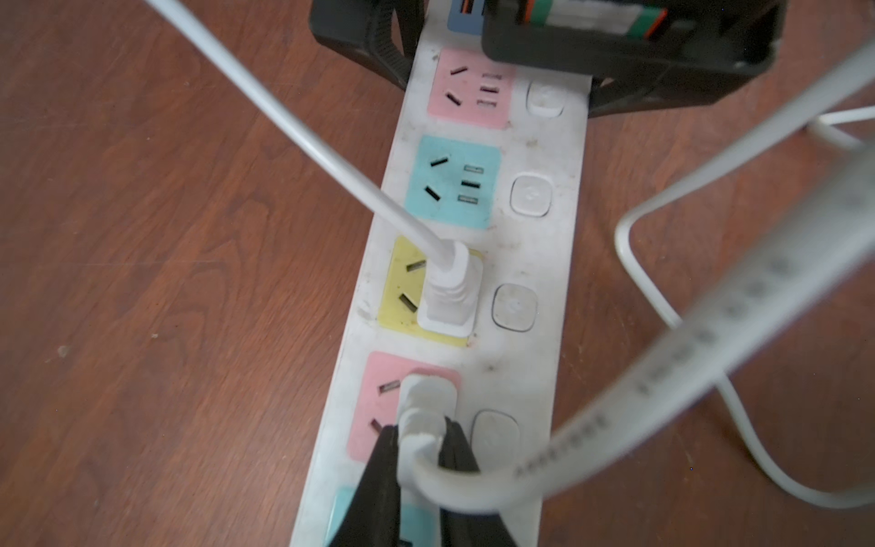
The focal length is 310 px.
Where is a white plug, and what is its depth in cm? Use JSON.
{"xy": [417, 431], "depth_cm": 7.8}
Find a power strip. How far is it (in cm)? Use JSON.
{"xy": [515, 160], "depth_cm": 12.0}
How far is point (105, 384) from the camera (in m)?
0.140
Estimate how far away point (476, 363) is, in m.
0.106
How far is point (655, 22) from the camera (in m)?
0.072
